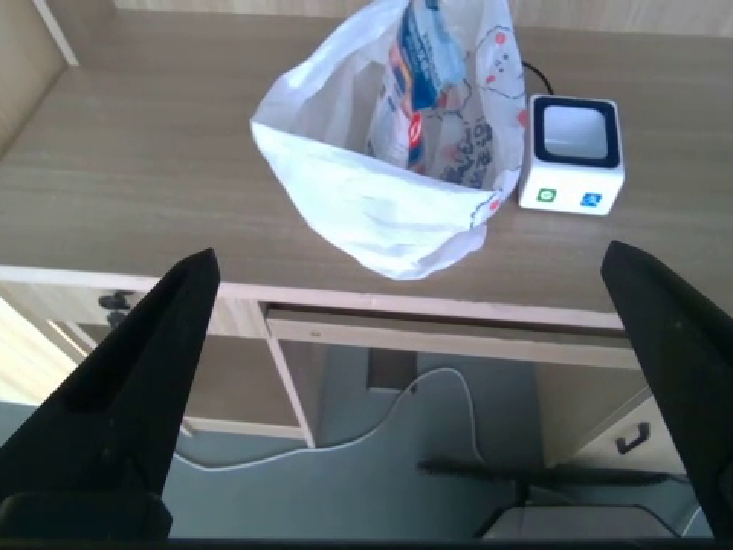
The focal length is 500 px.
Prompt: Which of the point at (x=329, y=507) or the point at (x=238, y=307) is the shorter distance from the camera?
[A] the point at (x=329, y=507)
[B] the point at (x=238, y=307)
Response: B

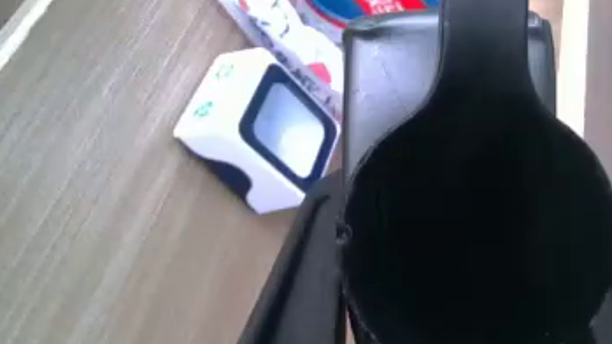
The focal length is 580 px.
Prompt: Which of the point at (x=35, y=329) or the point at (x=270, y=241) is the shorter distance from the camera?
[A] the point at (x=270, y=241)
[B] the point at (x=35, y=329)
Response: B

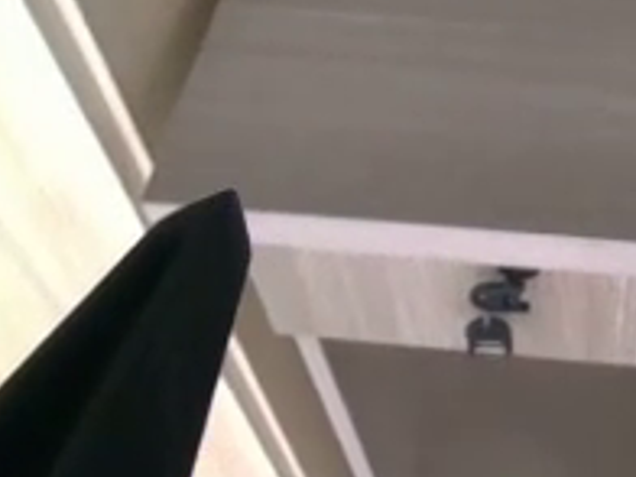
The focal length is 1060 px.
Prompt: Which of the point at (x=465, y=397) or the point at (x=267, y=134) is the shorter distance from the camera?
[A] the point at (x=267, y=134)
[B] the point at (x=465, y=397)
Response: A

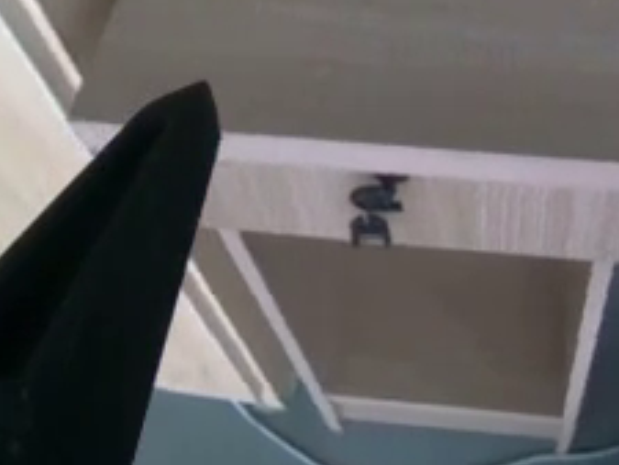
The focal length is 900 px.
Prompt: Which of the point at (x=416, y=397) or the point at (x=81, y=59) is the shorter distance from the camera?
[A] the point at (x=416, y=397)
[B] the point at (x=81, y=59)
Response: B

